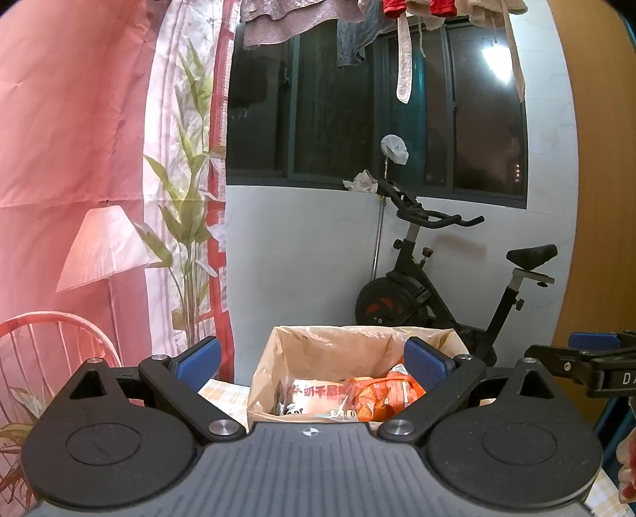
depth to the spot at pixel (282, 32) (centimetres) ... 80.0
the cardboard box at (270, 358) depth value (centimetres) ... 40.0
the cardboard box at (270, 358) to the checked tablecloth at (223, 393) dist (centimetres) ... 32.0
viewer distance to the checked tablecloth at (223, 393) (centimetres) ... 63.2
